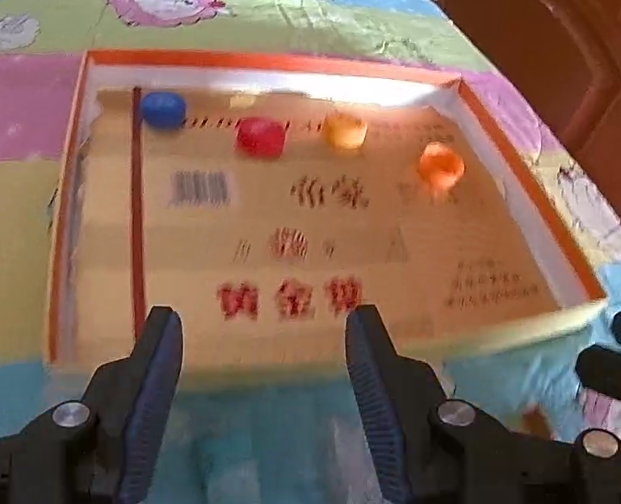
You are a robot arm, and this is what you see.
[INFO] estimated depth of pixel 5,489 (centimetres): 6.5
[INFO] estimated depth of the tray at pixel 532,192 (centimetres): 32.4
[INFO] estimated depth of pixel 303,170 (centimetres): 30.0
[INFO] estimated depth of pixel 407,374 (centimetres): 9.6
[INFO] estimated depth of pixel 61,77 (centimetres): 31.2
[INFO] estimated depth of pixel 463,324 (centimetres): 26.7
